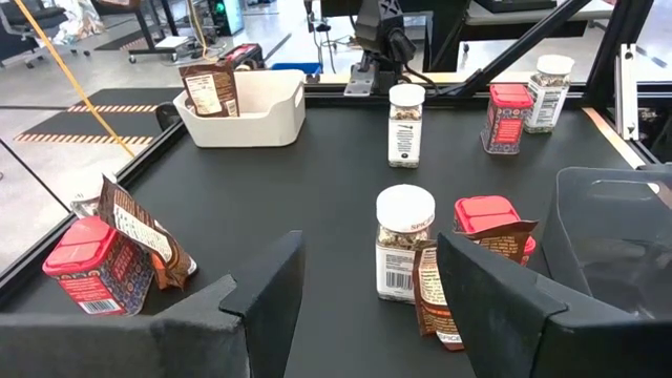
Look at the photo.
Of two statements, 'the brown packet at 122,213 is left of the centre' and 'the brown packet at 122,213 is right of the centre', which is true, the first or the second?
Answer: the first
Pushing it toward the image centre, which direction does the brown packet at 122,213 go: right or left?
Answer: right
